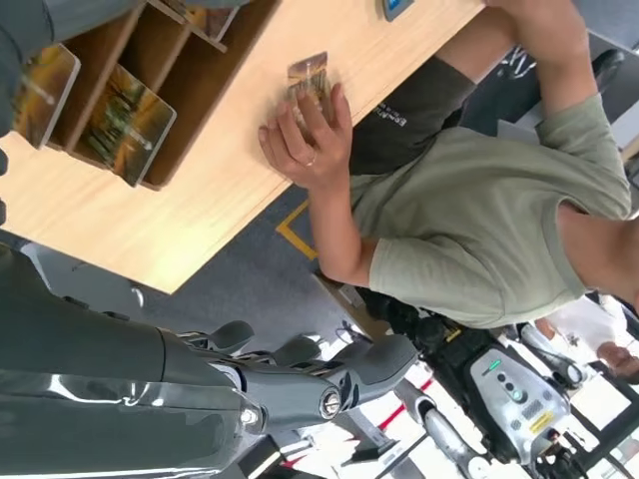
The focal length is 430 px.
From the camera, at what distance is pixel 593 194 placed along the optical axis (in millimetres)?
674

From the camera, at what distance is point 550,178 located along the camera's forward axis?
2.234 feet

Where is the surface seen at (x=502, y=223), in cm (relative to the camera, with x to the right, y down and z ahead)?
(27.2, -2.4, 64.9)

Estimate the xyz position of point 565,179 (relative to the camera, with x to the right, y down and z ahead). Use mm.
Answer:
(381, -94, 678)

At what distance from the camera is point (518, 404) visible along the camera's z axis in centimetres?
163.4

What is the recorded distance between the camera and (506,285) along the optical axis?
2.094 ft

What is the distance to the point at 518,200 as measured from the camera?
2.154 ft

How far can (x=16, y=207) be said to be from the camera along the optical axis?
352 millimetres

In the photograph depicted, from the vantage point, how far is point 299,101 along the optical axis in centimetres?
46.0

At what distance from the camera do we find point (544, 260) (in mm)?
640

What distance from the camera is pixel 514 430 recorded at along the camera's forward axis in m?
1.593
